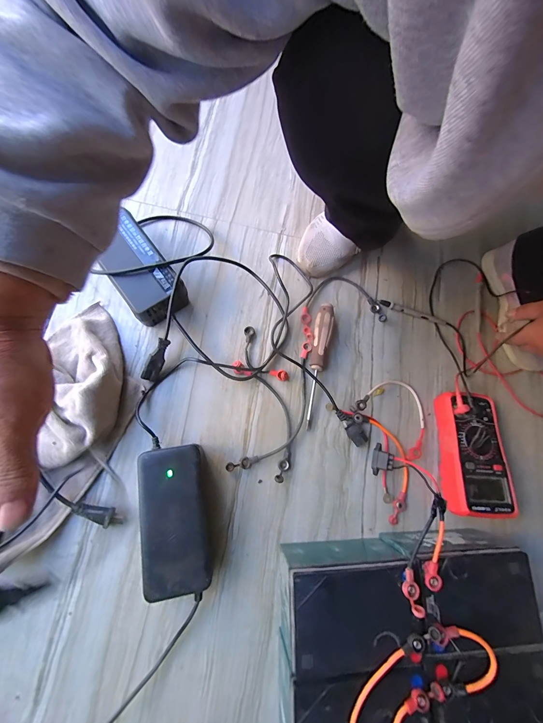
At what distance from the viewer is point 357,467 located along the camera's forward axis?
446 millimetres

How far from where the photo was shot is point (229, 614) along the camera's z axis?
15.01 inches

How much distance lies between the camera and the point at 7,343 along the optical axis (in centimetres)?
16.4

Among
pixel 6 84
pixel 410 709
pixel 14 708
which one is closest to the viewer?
pixel 6 84

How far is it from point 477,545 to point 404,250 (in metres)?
0.50

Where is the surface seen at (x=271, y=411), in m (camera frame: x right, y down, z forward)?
(0.000, 0.078, 0.456)

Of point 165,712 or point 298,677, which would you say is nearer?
point 298,677

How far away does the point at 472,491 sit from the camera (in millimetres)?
414

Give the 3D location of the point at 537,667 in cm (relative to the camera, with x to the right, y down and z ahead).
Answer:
(30.0, 34.5, 32.8)

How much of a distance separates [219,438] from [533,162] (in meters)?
0.41

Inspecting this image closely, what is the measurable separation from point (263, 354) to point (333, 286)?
18.6 cm

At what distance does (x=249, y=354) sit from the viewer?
0.47 m

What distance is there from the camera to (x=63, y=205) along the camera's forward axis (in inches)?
6.85

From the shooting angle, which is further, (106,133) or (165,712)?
(165,712)

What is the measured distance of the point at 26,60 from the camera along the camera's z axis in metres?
0.16

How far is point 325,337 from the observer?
1.526ft

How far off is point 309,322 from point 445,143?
37.9 centimetres

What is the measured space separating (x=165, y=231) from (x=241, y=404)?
329 mm

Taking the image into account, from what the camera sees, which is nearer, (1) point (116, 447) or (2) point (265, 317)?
(1) point (116, 447)

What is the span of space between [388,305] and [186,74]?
43.6cm

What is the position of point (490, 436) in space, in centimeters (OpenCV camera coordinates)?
(33.1, 11.4, 44.2)

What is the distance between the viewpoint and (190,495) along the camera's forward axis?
370mm

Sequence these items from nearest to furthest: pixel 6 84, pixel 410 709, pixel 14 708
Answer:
1. pixel 6 84
2. pixel 410 709
3. pixel 14 708
